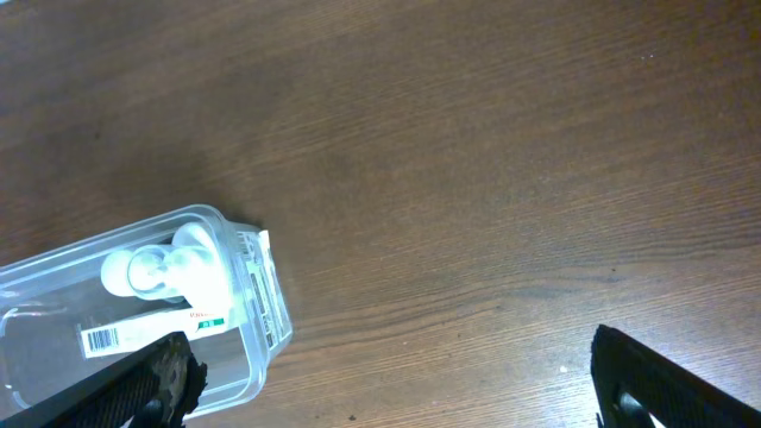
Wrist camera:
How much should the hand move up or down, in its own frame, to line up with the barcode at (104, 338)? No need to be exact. 146 millimeters down
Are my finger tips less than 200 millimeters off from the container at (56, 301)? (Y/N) N
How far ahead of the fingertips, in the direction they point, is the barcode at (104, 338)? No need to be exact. 162 millimeters
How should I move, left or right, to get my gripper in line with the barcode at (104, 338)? left
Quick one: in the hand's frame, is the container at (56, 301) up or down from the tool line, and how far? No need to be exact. 161 millimeters down
